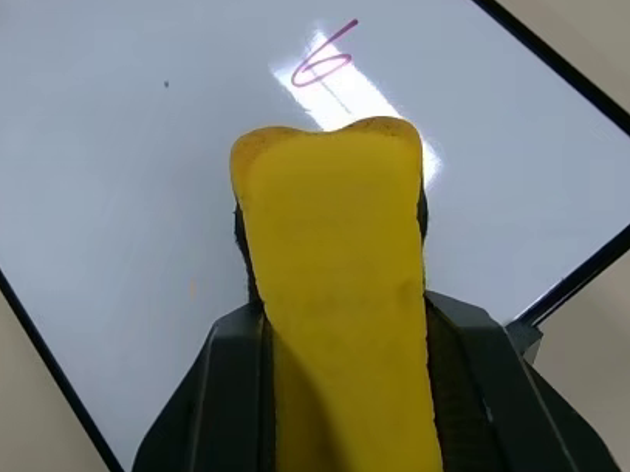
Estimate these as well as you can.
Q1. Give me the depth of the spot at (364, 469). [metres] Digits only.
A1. 0.080

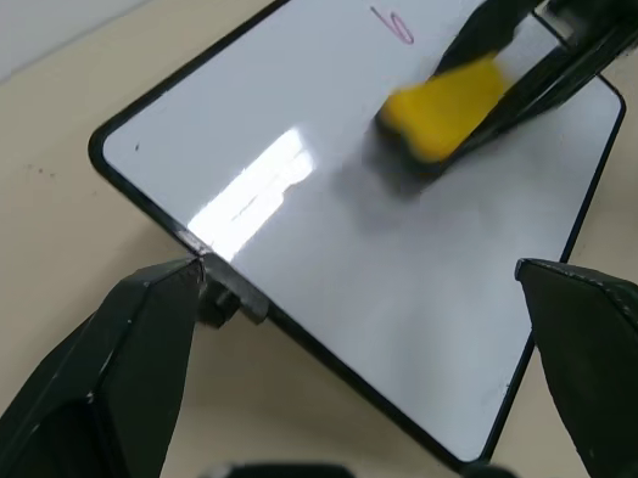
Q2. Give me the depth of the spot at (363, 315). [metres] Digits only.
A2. 0.190

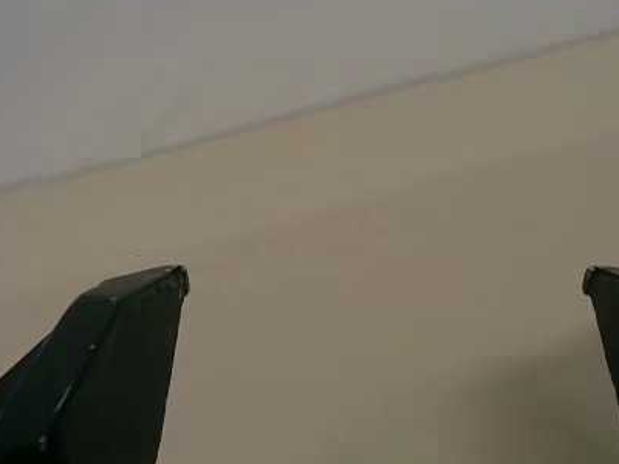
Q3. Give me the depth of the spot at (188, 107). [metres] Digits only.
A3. 0.526

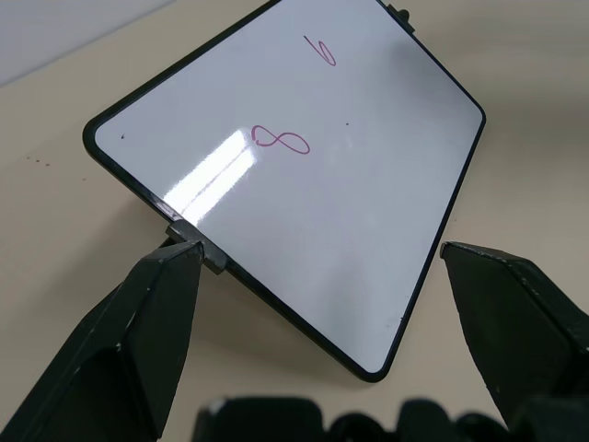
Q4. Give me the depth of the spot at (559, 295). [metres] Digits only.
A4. 0.067

